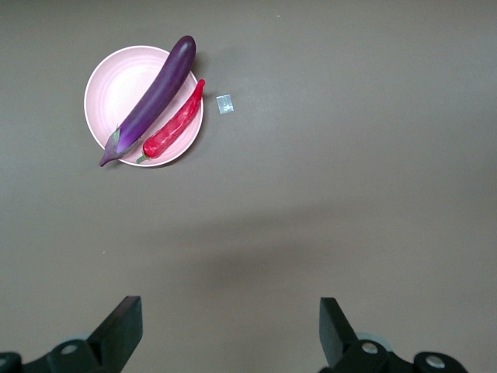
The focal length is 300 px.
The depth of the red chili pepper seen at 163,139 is 20 in.
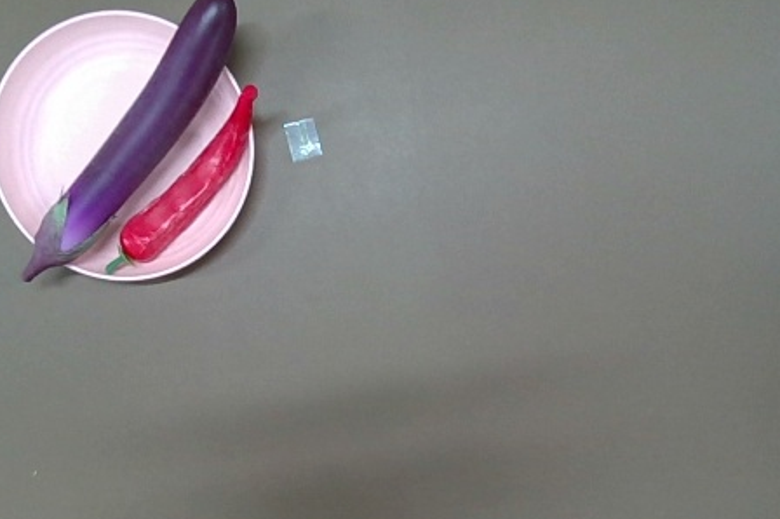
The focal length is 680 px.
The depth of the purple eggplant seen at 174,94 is 18 in.
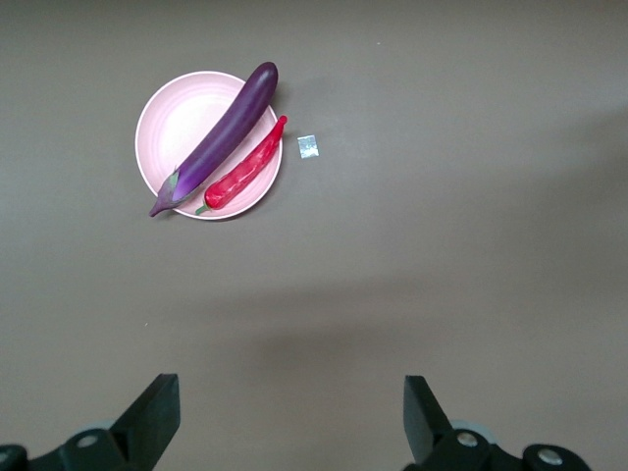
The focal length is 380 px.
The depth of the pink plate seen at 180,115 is 21 in.
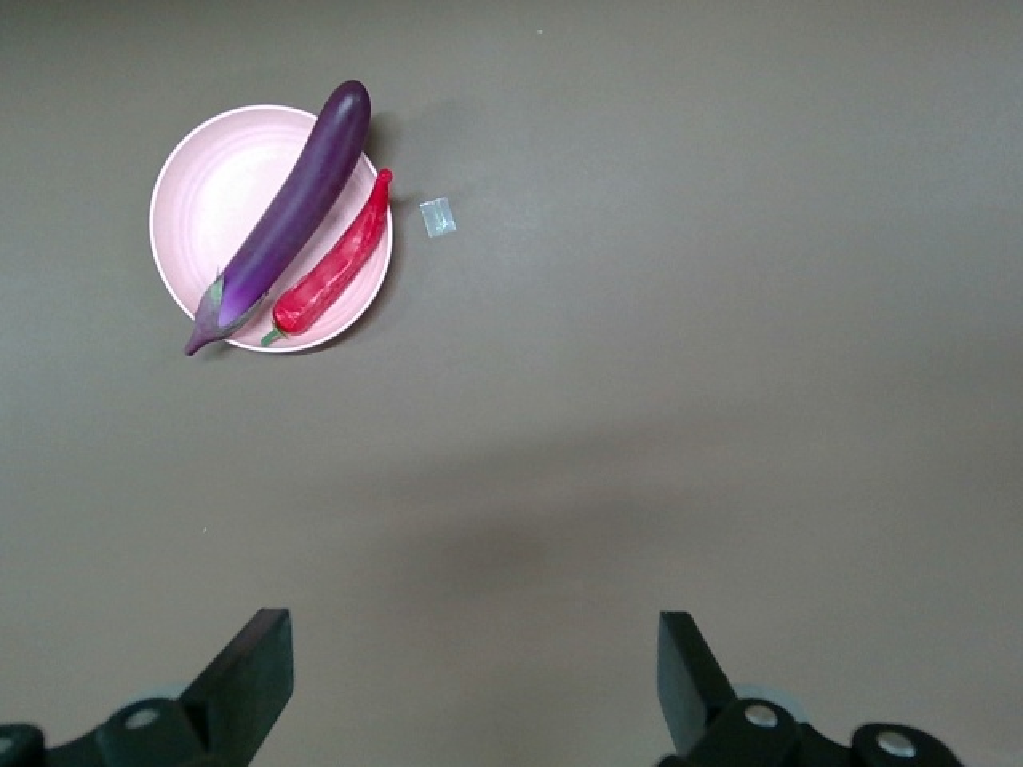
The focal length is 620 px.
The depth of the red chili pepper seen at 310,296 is 20 in.
